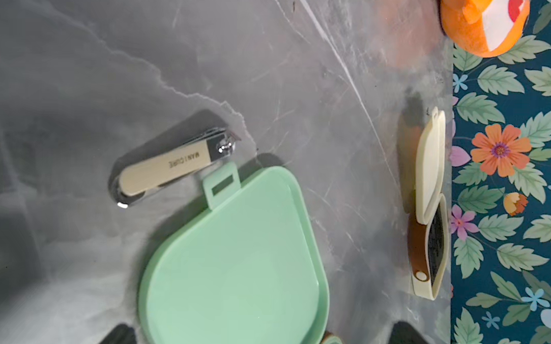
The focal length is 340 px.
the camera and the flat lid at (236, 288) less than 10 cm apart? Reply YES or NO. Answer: NO
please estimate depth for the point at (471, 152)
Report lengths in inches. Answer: 25.5 in
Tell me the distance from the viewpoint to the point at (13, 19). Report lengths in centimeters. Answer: 9.4 cm
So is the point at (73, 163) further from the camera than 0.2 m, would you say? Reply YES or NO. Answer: NO
